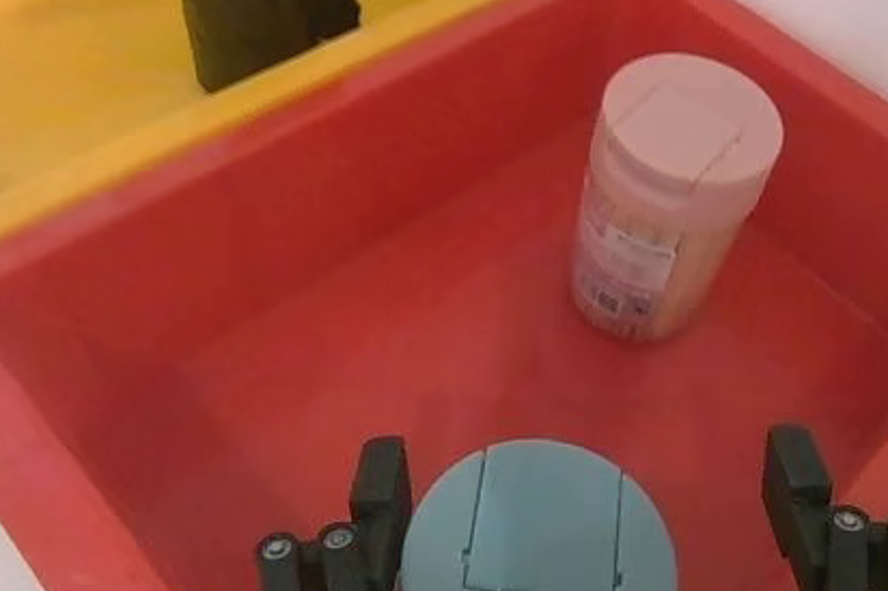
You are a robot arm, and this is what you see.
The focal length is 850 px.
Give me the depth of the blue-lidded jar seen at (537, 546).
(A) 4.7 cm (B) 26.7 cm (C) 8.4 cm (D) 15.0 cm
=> D
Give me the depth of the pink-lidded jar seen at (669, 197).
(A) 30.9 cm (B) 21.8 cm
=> B
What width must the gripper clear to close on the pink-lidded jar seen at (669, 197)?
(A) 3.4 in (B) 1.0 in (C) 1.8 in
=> C
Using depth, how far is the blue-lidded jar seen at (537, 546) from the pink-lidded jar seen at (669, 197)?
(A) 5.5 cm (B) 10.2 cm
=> B
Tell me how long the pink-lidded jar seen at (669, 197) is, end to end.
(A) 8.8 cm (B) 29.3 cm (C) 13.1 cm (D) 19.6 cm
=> A
